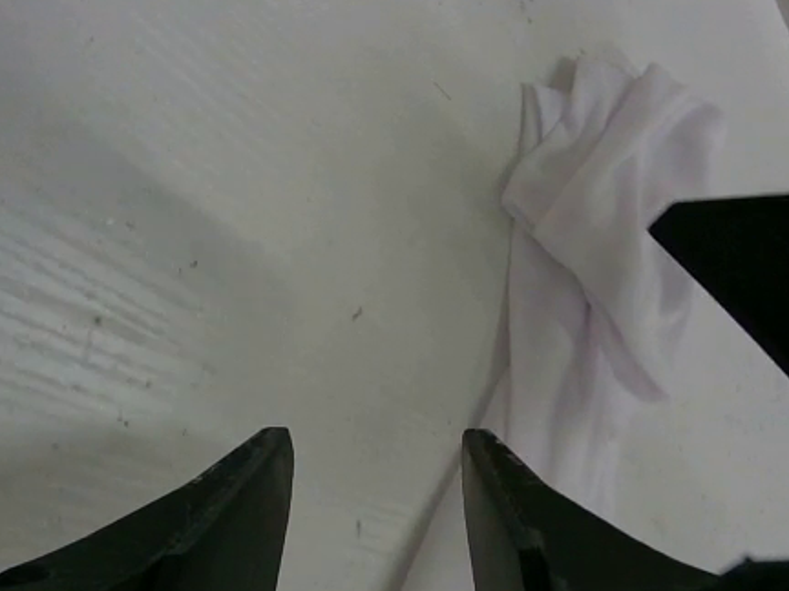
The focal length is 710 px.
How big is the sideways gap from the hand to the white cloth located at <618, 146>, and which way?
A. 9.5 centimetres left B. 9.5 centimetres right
B
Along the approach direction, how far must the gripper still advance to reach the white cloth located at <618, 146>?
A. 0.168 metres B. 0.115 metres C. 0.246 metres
A
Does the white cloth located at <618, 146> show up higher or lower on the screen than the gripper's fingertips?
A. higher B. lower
A
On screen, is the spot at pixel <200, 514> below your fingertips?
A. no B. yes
B
